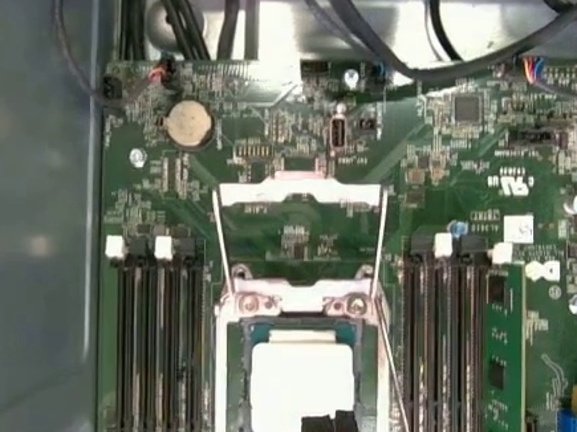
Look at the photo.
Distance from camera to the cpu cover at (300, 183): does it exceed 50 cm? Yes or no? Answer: no
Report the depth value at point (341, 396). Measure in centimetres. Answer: approx. 21.8 cm
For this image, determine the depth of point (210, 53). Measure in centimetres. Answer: approx. 25.3 cm
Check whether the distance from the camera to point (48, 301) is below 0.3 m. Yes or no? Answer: yes
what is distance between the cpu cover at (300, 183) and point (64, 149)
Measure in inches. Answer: approx. 3.8 in
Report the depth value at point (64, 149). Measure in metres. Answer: approx. 0.206 m
